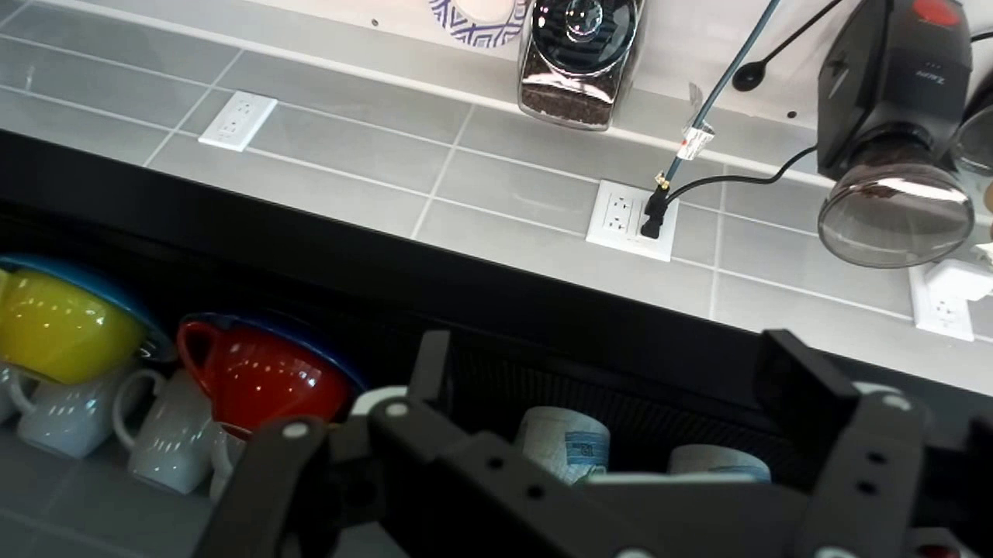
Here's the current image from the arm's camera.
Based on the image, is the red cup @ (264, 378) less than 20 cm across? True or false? True.
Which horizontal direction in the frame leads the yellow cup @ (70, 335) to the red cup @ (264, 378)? Right.
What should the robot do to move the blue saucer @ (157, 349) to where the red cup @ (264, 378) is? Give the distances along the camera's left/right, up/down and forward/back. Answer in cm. Right by 12.5 cm, down by 0.6 cm, back by 9.7 cm.
